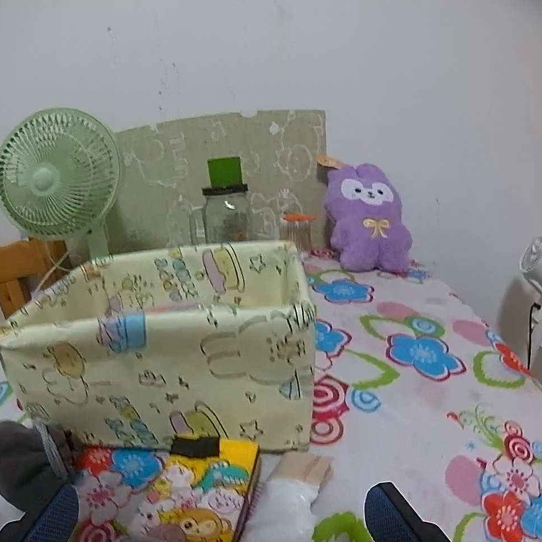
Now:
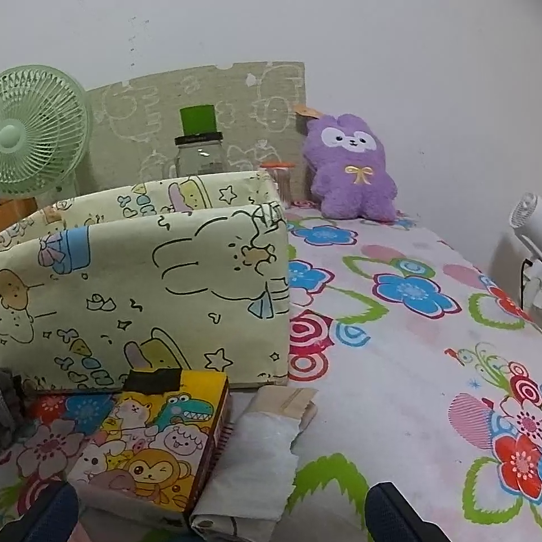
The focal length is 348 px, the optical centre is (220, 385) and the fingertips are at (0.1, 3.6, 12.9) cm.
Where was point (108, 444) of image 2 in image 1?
[160, 502]
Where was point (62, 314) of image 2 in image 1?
[115, 384]
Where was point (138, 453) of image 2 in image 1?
[187, 511]
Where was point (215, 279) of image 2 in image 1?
[253, 367]
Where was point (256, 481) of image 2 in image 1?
[282, 534]
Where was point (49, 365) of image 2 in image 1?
[100, 424]
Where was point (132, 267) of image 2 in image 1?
[182, 353]
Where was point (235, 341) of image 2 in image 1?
[266, 415]
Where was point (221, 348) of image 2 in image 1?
[255, 420]
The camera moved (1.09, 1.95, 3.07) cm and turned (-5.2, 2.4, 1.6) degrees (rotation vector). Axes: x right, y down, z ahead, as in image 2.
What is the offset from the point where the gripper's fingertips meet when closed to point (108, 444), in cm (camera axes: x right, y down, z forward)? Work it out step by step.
Match in image 1: (160, 502)
Lens distortion: small
Corrected for the turn = (160, 502) rotated by (5.2, -2.4, -1.6) degrees = (149, 470)
Parallax in x = 149 - 108 = 41 px
Pixels from centre = 149 - 220 = -71 px
Depth = (focal length * move right - pixels from centre * move ahead) / parallax = (348 * 1.09 - (-71) * 3.07) / 41 = (379.32 - (-217.97)) / 41 = 597.29 / 41 = 14.6 cm
Right of the camera ≈ -5.0 cm
Down from the camera ≈ 2.6 cm
Offset = (right, down, depth) - fingertips = (-5.0, 2.6, 14.6) - (0.1, 3.6, 12.9) = (-5.1, -1.0, 1.7) cm
Between the fingers? no
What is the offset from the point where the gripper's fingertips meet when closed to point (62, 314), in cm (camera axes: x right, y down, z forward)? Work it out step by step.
Match in image 1: (115, 384)
Lens distortion: too large to triangulate
Depth ≈ 15.7 cm
Right of the camera ≈ -7.8 cm
Down from the camera ≈ -3.5 cm
Offset = (right, down, depth) - fingertips = (-7.8, -3.5, 15.7) - (0.1, 3.6, 12.9) = (-7.9, -7.1, 2.8) cm
Between the fingers? no
